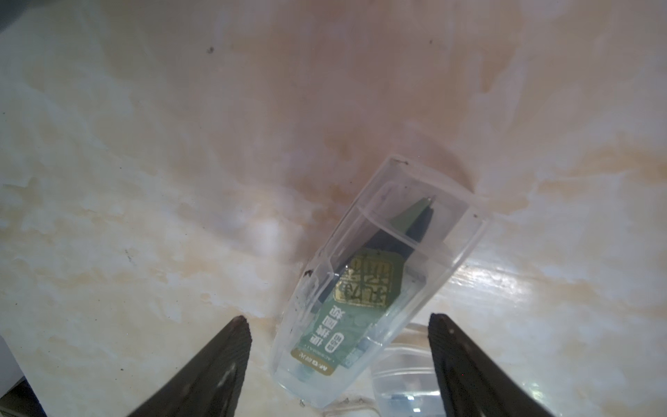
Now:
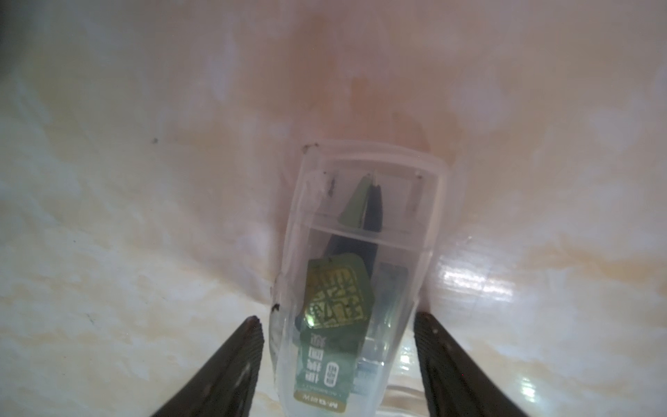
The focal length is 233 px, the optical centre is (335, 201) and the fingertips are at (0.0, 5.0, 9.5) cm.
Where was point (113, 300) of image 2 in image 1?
[153, 233]
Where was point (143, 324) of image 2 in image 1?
[180, 259]
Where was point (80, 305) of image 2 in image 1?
[119, 240]
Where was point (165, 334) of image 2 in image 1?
[201, 269]
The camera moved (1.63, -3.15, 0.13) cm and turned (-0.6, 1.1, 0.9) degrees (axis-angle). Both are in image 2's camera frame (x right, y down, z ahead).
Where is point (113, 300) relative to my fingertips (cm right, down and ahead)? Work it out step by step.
Match in image 1: (153, 233)
Lens distortion: small
Corrected for the turn = (153, 233) rotated by (0.6, -1.1, -0.9) degrees = (146, 234)
Disparity in y = 234 - 300 = -66 px
Pixels from centre = 234 - 201 = 33 px
Depth = (focal length · move down - pixels from centre · move ahead) / disparity = (233 · (-3.15) - 33 · 0.13) / (-66) = (-733.95 - 4.29) / (-66) = -738.24 / (-66) = 11.2 cm
Right of the camera ≈ -10.7 cm
Down from the camera ≈ 4.5 cm
Offset = (right, down, depth) - fingertips = (-10.7, 4.5, 11.2) - (0.0, 5.0, 9.5) = (-10.7, -0.5, 1.7) cm
Between the fingers? no
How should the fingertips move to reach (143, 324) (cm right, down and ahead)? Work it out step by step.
Match in image 1: (180, 259)
Lens distortion: small
Corrected for the turn = (180, 259) rotated by (0.6, -1.1, -0.9) degrees = (175, 260)
Disparity in y = 260 - 324 = -64 px
Pixels from centre = 260 - 201 = 59 px
Depth = (focal length · move down - pixels from centre · move ahead) / disparity = (233 · (-3.15) - 59 · 0.13) / (-64) = (-733.95 - 7.67) / (-64) = -741.62 / (-64) = 11.6 cm
Right of the camera ≈ -9.6 cm
Down from the camera ≈ 5.8 cm
Offset = (right, down, depth) - fingertips = (-9.6, 5.8, 11.6) - (0.0, 5.0, 9.5) = (-9.6, 0.8, 2.1) cm
Between the fingers? no
